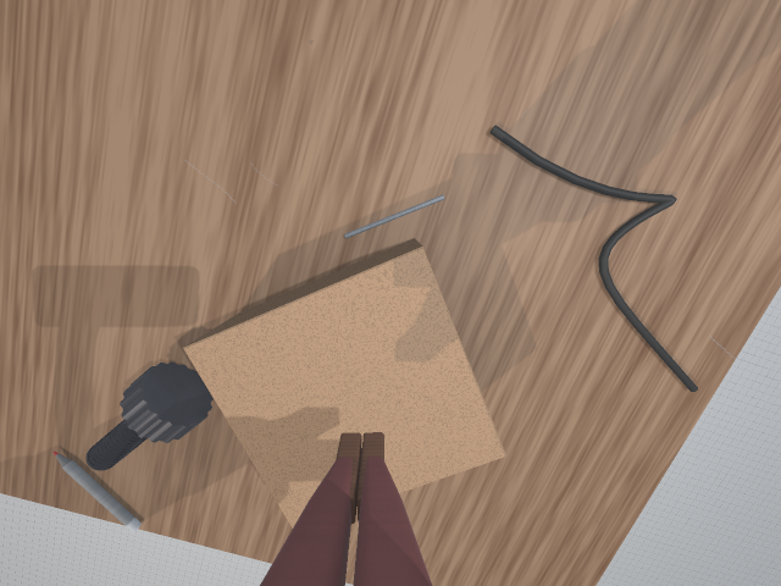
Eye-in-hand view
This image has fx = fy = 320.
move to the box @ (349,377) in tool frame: Left 9 mm; up 9 mm; forward 37 mm.
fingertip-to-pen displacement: Left 214 mm; down 121 mm; forward 98 mm.
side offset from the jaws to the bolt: Left 126 mm.
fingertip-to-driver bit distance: 133 mm.
